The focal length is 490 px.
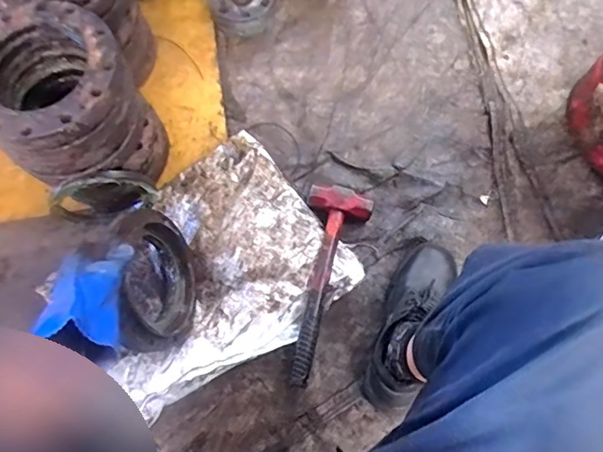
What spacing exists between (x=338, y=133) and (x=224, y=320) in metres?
0.377

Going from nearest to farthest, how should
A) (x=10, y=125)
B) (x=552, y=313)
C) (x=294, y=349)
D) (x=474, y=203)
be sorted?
(x=552, y=313), (x=10, y=125), (x=294, y=349), (x=474, y=203)

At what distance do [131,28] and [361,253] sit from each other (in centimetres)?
51.5

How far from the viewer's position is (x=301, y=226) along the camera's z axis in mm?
804

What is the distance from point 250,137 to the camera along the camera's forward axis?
835 mm

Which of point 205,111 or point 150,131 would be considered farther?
point 205,111

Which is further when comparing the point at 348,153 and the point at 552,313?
the point at 348,153

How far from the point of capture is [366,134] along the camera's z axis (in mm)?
872

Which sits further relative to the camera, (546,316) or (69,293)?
(69,293)

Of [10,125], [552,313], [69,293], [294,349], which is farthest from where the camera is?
[294,349]

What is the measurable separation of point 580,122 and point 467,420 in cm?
68.7

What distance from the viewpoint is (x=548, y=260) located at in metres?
0.351

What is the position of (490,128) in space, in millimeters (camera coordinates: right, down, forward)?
(332, -170, 862)

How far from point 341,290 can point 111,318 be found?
0.357 metres

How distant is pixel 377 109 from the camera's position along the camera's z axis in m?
0.885

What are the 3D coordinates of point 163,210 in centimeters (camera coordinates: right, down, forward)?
(-22.9, -2.7, 81.4)

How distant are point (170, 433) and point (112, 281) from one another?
0.300 meters

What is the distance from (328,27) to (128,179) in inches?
18.50

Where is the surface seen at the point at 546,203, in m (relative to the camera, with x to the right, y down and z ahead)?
(0.417, -0.038, 0.836)

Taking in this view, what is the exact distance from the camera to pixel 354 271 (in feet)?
2.545

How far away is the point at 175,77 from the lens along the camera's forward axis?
0.893 metres

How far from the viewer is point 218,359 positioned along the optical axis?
2.404 ft

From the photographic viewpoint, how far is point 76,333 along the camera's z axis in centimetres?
45.5
